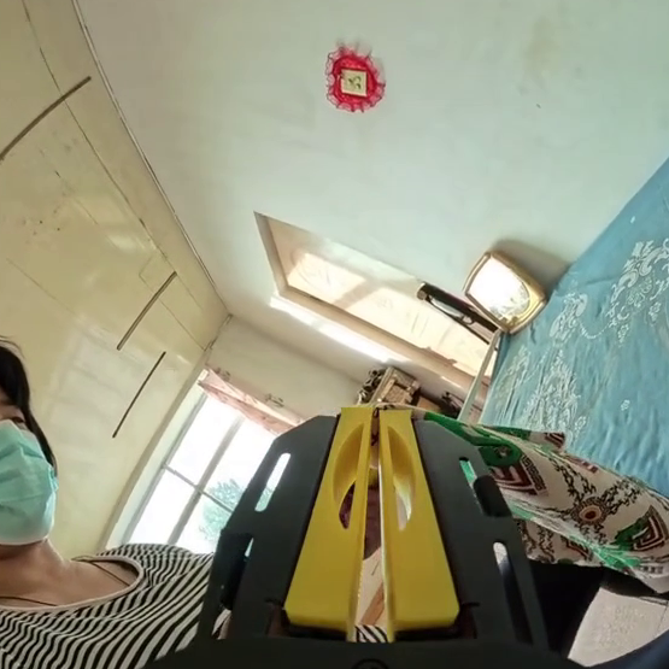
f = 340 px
What distance separates pixel (520, 176) from the camera? A rough figure will do. -> 1.4 m
Say the depth of pixel (340, 135). A rough figure will do. -> 1.8 m
Depth order question: does pixel (365, 116) come after pixel (295, 213) going away from the camera? Return a boolean. -> false
